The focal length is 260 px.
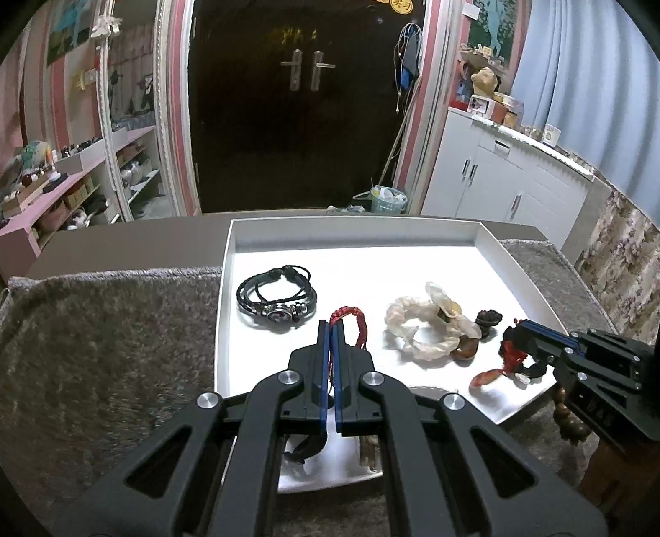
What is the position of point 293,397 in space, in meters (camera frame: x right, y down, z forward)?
(-0.011, 0.041, 0.074)

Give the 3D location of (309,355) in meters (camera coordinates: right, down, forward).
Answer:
(-0.008, 0.034, 0.096)

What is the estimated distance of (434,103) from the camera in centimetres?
125.4

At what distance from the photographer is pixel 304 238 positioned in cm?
28.3

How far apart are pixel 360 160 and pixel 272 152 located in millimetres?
617

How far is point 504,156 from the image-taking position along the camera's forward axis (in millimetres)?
918

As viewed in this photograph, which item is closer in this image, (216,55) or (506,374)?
(506,374)

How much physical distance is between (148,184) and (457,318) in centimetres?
222.6

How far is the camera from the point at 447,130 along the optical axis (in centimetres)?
128.8

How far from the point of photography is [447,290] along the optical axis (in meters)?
0.27

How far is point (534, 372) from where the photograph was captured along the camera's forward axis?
180 mm

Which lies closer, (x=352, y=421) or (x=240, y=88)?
(x=352, y=421)

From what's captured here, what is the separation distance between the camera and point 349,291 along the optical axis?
247 millimetres

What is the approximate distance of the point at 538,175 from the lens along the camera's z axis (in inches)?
29.52

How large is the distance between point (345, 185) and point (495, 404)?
1.81m

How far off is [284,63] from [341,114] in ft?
1.66

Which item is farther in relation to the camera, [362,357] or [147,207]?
[147,207]

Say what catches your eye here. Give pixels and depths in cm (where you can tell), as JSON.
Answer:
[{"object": "amber pendant", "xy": [487, 378], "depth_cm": 17.2}, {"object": "red braided bracelet", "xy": [351, 326]}, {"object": "black leather bracelet", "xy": [277, 303]}, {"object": "white tray", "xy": [355, 225], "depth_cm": 29.0}, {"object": "white twisted scrunchie", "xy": [422, 328], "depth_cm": 22.3}]
